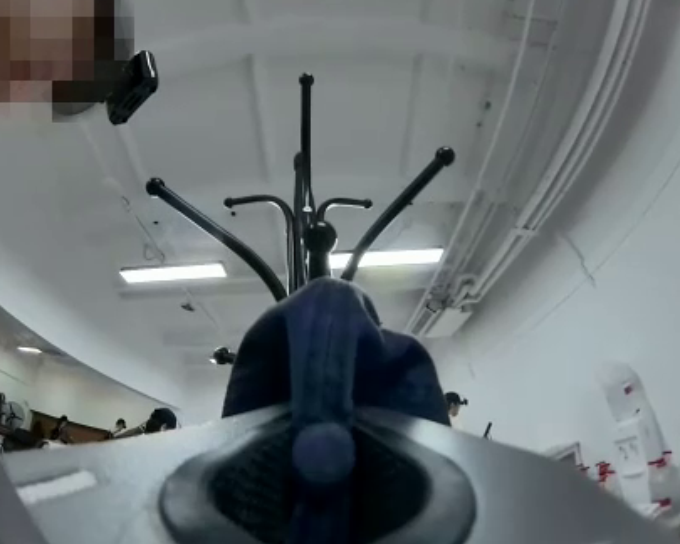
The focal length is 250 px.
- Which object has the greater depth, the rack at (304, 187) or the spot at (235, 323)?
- The spot at (235, 323).
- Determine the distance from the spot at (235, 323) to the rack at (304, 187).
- 466 cm.
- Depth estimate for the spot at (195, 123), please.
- 209 cm.
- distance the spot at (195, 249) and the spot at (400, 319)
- 376 cm.
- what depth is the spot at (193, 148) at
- 227 cm.
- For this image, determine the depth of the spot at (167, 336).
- 446 cm.
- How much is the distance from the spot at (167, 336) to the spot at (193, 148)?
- 398 cm.
